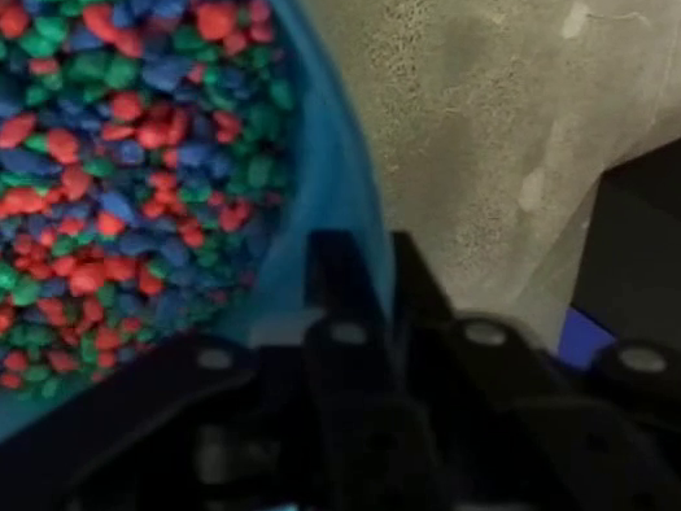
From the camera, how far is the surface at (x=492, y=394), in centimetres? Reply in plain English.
Seen from the camera, the surface at (x=492, y=394) lies at a depth of 11.7 centimetres.
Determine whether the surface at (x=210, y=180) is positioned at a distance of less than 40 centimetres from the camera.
Yes.
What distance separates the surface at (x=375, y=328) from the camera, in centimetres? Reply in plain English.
The camera sees the surface at (x=375, y=328) at a depth of 13.2 centimetres.
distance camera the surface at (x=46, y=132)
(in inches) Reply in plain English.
The distance between the lens and the surface at (x=46, y=132) is 7.2 inches.
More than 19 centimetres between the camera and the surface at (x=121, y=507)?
No.
